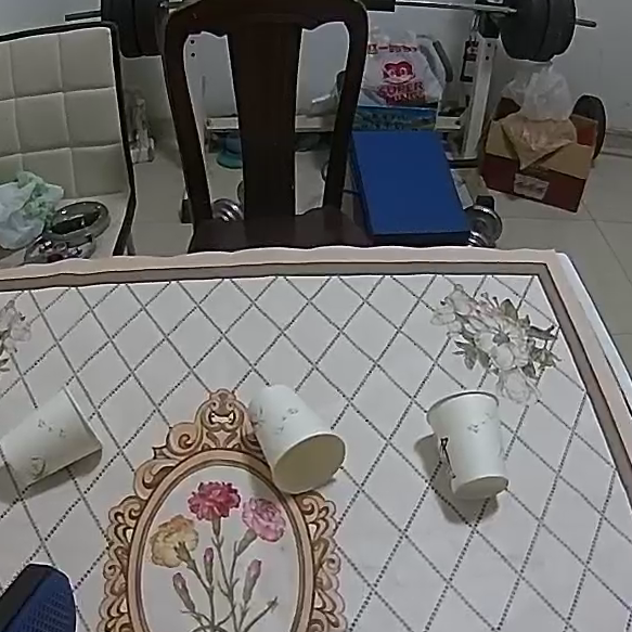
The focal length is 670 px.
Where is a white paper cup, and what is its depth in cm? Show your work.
Position in the image: (302, 452)
Opposite edges: (250, 402), (328, 481)
Apparent size = √((328 - 250)² + (481 - 402)²) = 111 px
Physical size ≈ 10.6 cm
Distance from the camera = focal length × physical size / apparent size = 670 × 10.6 / 111 = 64.0 cm
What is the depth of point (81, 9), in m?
2.020
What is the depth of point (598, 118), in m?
2.358
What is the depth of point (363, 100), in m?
2.079
